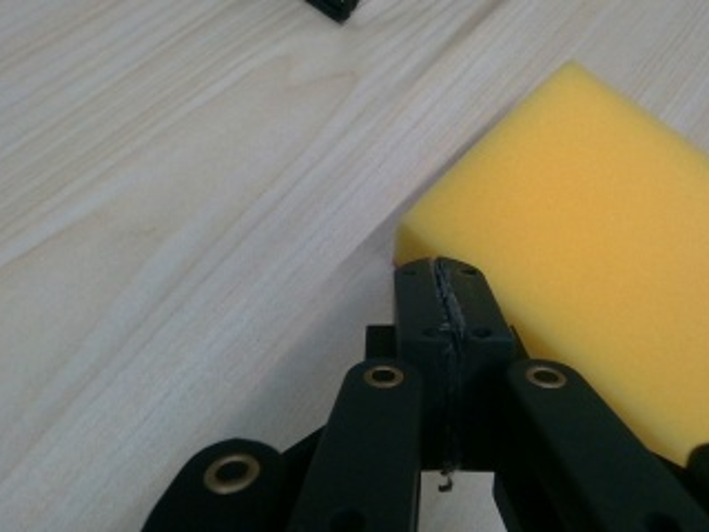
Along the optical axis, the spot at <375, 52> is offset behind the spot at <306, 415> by 4.6 cm.
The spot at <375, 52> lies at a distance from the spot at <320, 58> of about 1.9 cm.
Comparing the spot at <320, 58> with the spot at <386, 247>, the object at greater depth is the spot at <320, 58>.
